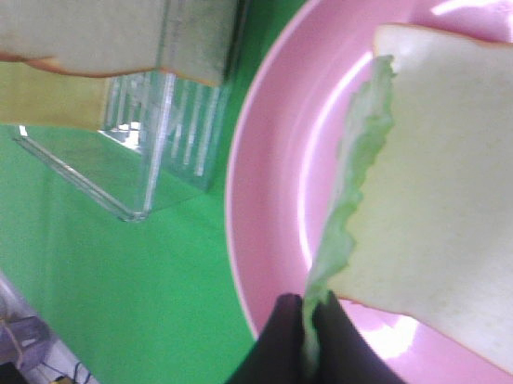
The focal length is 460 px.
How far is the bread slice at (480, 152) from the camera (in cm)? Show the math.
Real span ≈ 9.6 cm
Edge pixels: (452, 338), (497, 44)
Span in pixels = √((497 - 452)² + (338 - 44)²) = 297 px
Distance = focal length · real span / span in pixels = 460 · 9.6 / 297 = 14.9 cm
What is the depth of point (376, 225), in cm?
16.9
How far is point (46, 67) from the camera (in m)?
0.164
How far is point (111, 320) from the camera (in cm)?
35.1
